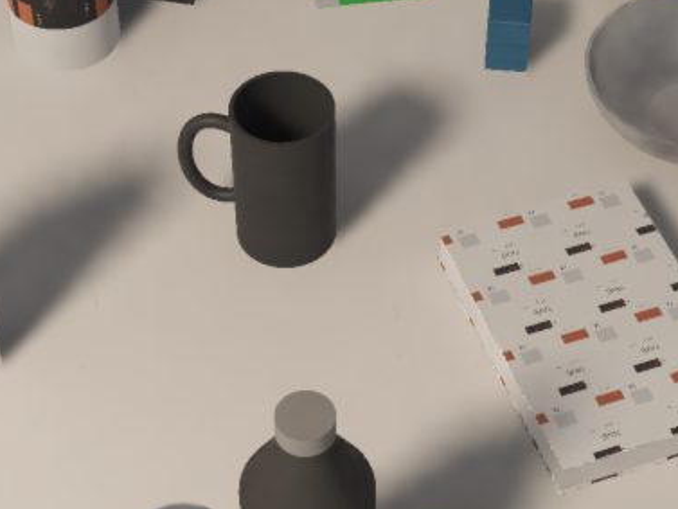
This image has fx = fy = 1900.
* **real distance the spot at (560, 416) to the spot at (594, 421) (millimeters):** 20
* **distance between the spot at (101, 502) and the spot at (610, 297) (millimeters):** 337
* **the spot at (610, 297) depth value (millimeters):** 1185
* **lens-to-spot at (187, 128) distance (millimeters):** 1197
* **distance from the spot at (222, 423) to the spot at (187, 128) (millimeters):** 188
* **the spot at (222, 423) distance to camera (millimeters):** 1156
